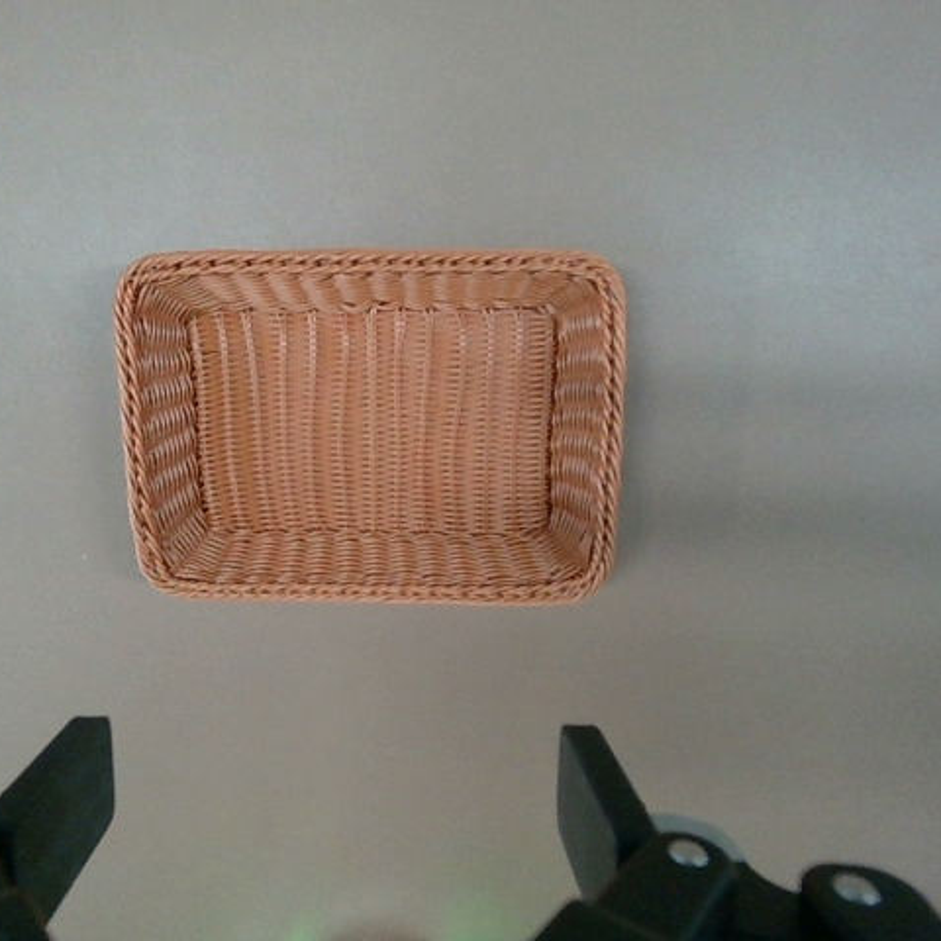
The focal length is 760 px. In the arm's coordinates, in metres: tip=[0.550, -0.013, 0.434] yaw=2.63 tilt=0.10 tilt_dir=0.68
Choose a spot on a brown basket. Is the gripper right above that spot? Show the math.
Brown basket: at (389, 426)
Where the gripper would land: (392, 456)
Error right in the picture: about -0.003 m
Error up in the picture: about 0.024 m
Picture right, in the arm's axes = (cos(yaw), sin(yaw)) = (cos(2.63), sin(2.63)) = (-0.872, 0.490)
Picture up, in the arm's axes = (-sin(yaw), cos(yaw)) = (-0.490, -0.872)
Move = error right * picture right + error up * picture up = -0.003 * (-0.872, 0.490) + 0.024 * (-0.490, -0.872) = (-0.009, -0.022) m
Target = tip + move = (0.550, -0.013) + (-0.009, -0.022) = (0.541, -0.035) m
Length of the move = sqrt((-0.009)^2 + (-0.022)^2) = 0.024 m
Lined up (within 0.02 m)? 0.024 >= 0.02, so no
